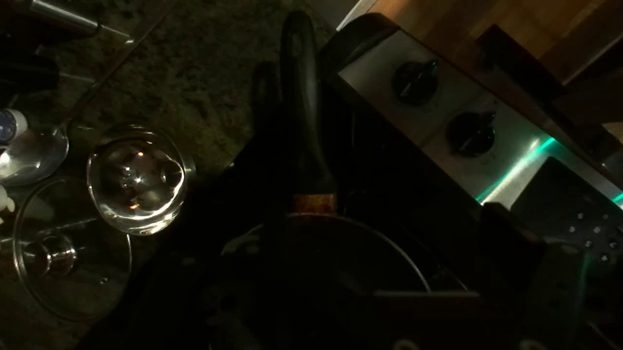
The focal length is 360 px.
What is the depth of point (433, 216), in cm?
35.1
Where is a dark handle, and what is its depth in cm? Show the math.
Location: (299, 74)
Edges: (284, 106), (319, 101)
Size in the image = √((319 - 284)² + (106 - 101)²) = 35 px
Physical size ≈ 2.7 cm
Distance from the camera = focal length × physical size / size in the image = 360 × 2.7 / 35 = 27.8 cm
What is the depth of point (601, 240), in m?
0.35
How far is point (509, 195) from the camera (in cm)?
35.1
